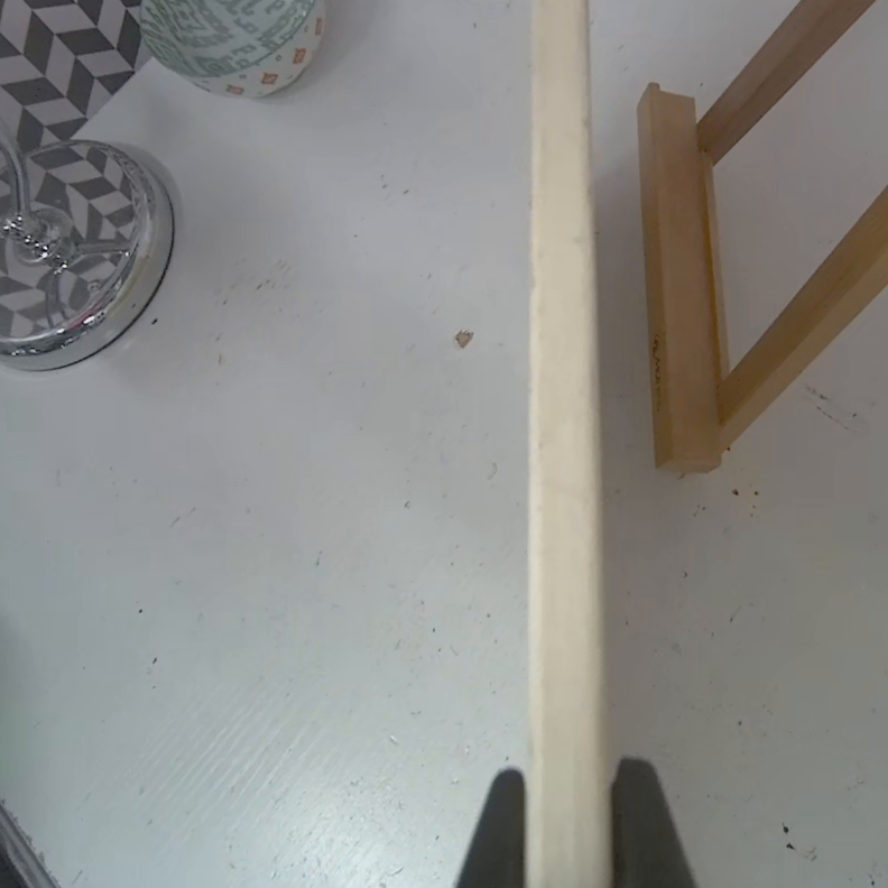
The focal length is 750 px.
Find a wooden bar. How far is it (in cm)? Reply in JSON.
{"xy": [671, 163], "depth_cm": 39.2}
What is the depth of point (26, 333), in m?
0.446
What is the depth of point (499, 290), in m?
0.435
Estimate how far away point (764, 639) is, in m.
0.354
